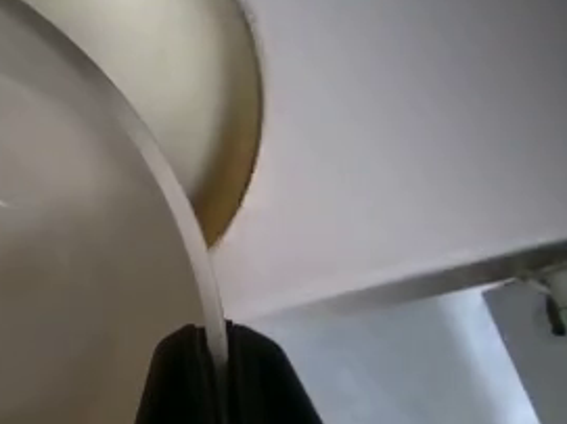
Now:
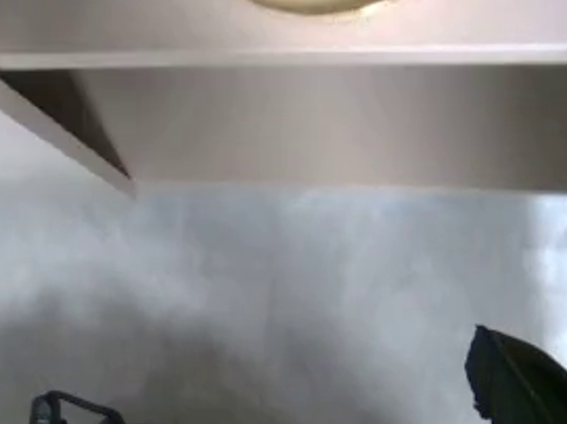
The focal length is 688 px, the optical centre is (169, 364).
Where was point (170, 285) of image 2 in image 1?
out of view
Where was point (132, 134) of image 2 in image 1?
out of view
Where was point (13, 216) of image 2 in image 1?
out of view
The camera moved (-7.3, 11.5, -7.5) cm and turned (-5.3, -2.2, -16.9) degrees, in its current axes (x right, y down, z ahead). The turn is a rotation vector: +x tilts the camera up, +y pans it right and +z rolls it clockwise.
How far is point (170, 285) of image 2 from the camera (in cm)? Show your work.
In image 1: out of view, so can't triangulate
Depth ≈ 75.8 cm
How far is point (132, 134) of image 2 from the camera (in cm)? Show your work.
In image 1: out of view, so can't triangulate
Depth ≈ 59.0 cm
